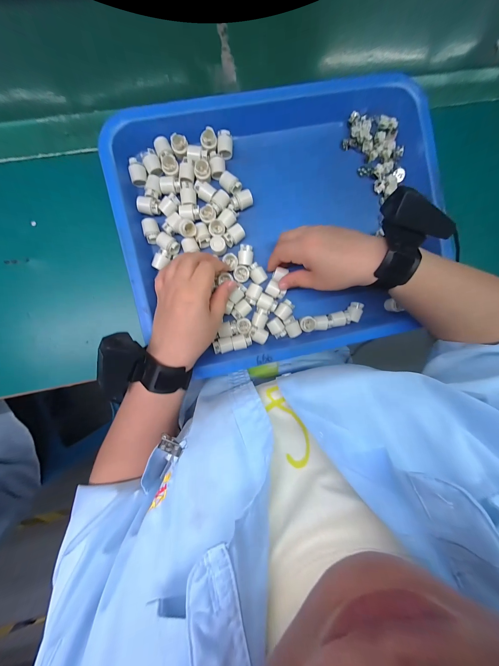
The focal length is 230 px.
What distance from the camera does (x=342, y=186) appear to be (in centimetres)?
33.8

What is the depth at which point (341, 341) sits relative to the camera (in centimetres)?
33.5

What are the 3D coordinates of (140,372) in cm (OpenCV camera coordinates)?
(-11.7, 4.2, 24.6)

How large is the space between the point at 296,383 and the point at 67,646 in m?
0.241

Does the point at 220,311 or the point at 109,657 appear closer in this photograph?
the point at 109,657

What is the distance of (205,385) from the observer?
316 millimetres

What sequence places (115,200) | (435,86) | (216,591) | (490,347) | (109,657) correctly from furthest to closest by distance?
(435,86) > (115,200) > (490,347) > (109,657) > (216,591)

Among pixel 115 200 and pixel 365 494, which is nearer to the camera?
pixel 365 494

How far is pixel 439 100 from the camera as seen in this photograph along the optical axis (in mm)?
357

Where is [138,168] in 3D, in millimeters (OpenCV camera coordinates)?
(-145, -215, 301)

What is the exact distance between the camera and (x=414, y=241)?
231 millimetres

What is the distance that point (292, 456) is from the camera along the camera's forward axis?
20.1 centimetres

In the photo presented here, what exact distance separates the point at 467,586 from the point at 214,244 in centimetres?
33.7

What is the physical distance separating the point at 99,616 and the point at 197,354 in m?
0.199

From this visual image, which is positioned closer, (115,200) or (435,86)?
(115,200)

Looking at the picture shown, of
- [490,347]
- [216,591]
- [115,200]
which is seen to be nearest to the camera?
[216,591]

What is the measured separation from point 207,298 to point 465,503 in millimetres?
237

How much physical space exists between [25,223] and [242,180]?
1.564 ft

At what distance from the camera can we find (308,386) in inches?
9.07

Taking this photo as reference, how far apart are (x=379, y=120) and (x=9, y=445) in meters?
0.870

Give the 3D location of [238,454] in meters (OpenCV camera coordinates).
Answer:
(-0.010, 0.103, 0.195)

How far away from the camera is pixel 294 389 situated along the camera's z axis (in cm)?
23.0

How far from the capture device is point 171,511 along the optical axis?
0.184 meters
